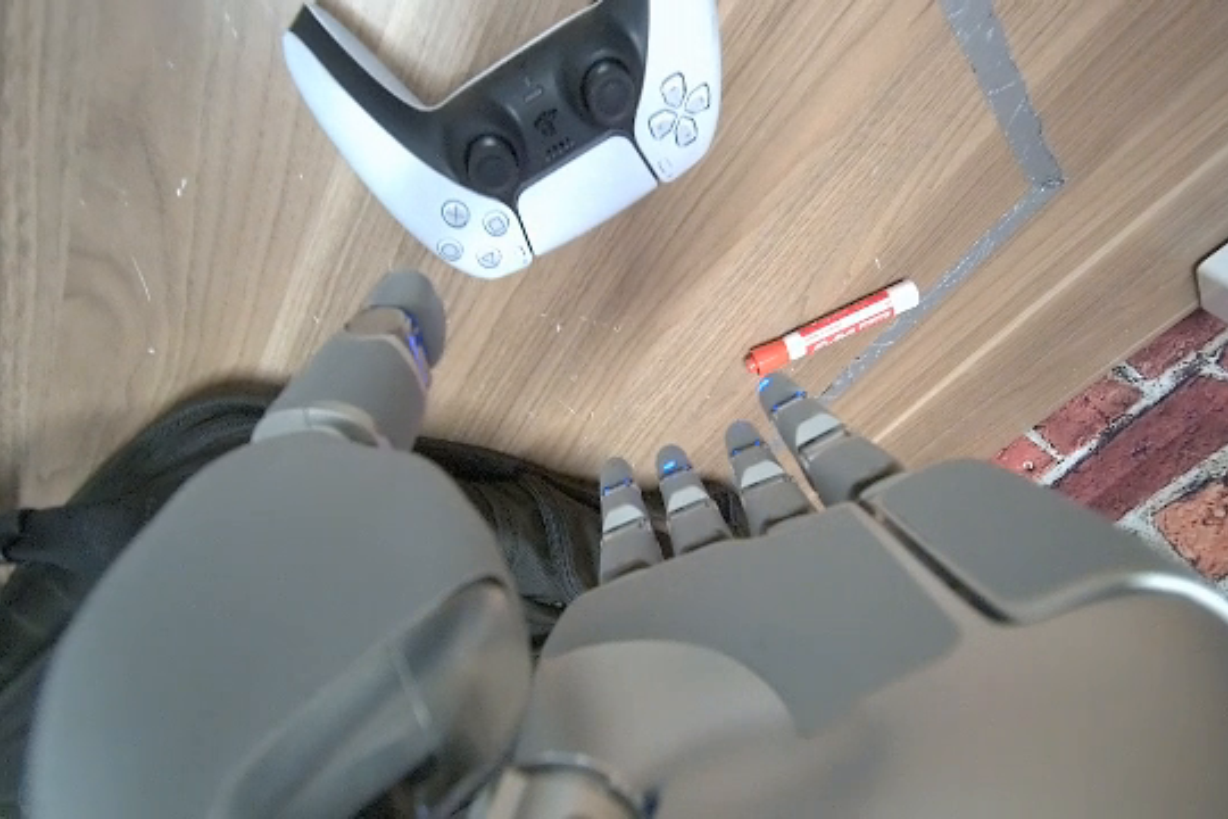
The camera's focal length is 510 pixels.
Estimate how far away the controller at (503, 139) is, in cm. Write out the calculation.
Real size ≈ 15.0 cm
Edges: (334, 142), (711, 136)
Size in pixels = √((711 - 334)² + (142 - 136)²) = 377 px
Depth = focal length × real size / size in pixels = 510 × 15.0 / 377 = 20.3 cm
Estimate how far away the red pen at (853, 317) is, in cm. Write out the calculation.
Real size ≈ 12.4 cm
Edges: (746, 366), (916, 290)
Size in pixels = √((916 - 746)² + (366 - 290)²) = 186 px
Depth = focal length × real size / size in pixels = 510 × 12.4 / 186 = 34.0 cm
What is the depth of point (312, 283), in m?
0.26
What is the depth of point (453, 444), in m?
0.35
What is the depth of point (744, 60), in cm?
23.8
